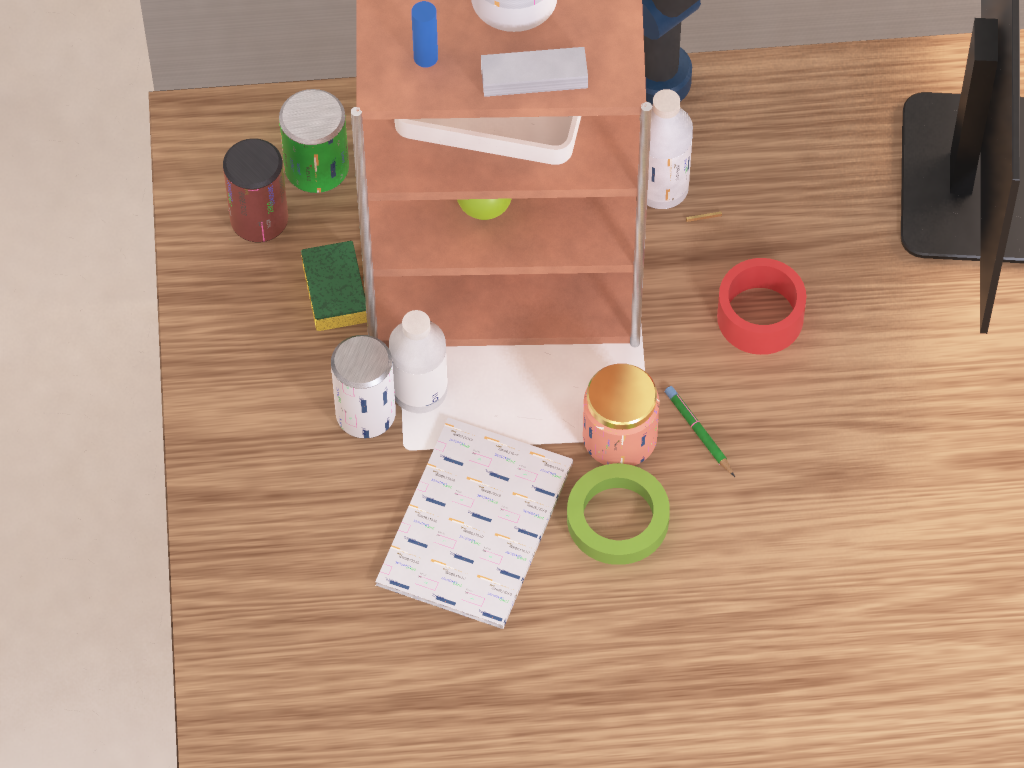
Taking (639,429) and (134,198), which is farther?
(134,198)

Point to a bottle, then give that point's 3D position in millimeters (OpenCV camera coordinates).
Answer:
(418, 363), at (-101, -22, 4036)

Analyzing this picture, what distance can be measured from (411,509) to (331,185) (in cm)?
42.3

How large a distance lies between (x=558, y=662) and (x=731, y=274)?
1.615 ft

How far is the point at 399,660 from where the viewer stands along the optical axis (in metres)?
3.984

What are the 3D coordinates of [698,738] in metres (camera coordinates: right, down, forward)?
(0.196, 0.372, 3.939)

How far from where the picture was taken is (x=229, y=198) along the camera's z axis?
13.712 ft

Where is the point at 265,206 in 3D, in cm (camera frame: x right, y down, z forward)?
(-27.4, -19.7, 416.9)

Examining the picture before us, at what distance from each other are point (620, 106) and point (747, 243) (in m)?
0.520

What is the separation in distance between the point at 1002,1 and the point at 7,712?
1.642 metres

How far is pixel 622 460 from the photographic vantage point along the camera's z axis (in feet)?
13.359

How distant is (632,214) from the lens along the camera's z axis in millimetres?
4052

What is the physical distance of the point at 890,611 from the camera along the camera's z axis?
13.154 feet

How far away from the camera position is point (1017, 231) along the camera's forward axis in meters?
4.227

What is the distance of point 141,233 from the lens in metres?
5.158

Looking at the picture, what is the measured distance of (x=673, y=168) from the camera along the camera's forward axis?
4.183 m
